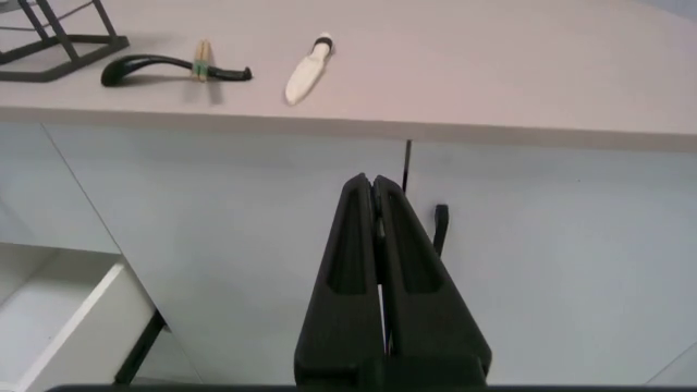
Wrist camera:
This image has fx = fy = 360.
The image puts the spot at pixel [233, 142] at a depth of 35.7 cm.
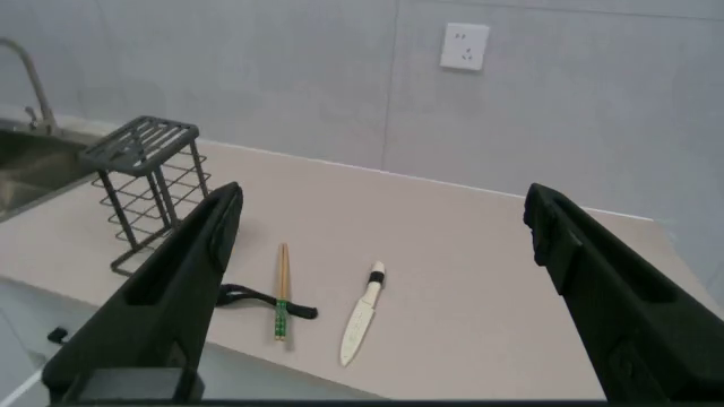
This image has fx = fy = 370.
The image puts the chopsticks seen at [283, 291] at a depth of 55.3 cm.
